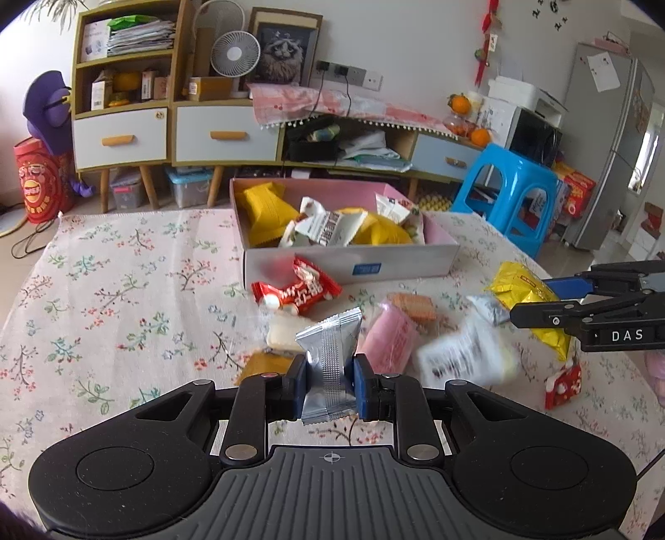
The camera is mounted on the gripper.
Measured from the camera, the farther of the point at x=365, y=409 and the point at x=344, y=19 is the point at x=344, y=19.
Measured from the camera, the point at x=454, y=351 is 0.229 meters away.
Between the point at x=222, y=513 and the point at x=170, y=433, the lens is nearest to the point at x=222, y=513.
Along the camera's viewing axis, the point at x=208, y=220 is 0.386 meters out.
